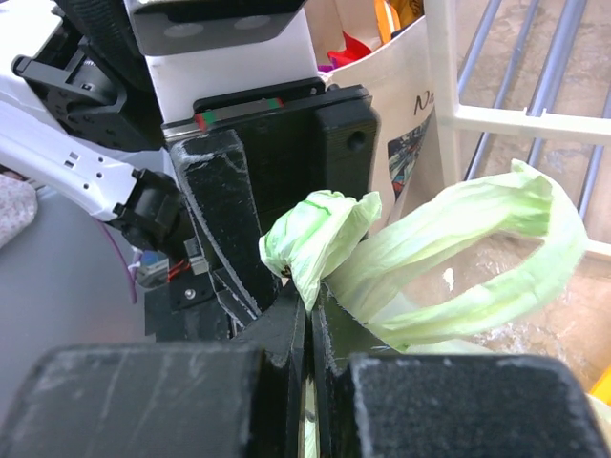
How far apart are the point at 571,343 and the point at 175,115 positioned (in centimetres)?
39.2

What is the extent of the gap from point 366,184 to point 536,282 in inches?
2.70

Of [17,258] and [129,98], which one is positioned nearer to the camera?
[129,98]

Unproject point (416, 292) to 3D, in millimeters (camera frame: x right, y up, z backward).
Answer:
(116, -65, -421)

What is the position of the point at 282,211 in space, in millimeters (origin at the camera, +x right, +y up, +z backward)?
(-13, 10, -159)

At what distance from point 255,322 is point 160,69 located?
0.09m

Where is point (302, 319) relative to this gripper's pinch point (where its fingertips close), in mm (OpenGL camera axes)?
(-1, -4, 54)

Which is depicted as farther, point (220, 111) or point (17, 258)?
point (17, 258)

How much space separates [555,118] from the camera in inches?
9.60

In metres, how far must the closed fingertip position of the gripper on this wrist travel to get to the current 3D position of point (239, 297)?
0.04

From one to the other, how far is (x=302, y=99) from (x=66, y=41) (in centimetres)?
16.6

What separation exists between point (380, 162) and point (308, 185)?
0.22 m

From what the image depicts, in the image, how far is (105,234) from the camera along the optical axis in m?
0.64

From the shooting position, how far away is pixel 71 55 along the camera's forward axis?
0.691 feet

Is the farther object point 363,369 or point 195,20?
point 195,20

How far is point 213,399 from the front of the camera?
0.03m

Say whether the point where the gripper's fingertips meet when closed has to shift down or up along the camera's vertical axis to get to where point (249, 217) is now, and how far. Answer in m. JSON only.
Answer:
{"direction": "up", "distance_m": 0.024}

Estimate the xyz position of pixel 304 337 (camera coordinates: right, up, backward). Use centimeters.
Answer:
(-0.2, -2.3, -8.5)

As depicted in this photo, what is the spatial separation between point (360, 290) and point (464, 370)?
105mm

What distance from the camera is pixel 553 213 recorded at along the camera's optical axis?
5.02 inches

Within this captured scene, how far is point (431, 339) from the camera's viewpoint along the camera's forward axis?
0.442ft

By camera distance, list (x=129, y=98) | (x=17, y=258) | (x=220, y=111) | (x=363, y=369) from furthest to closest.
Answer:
(x=17, y=258), (x=129, y=98), (x=220, y=111), (x=363, y=369)

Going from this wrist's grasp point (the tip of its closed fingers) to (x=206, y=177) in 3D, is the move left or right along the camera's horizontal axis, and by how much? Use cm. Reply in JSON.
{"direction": "left", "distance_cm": 3.2}

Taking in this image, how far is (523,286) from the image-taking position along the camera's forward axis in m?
0.12

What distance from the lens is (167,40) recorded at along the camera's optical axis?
0.10 meters

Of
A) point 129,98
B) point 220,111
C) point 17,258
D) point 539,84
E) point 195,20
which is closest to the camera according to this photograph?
point 195,20

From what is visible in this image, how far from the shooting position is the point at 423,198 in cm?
46.9
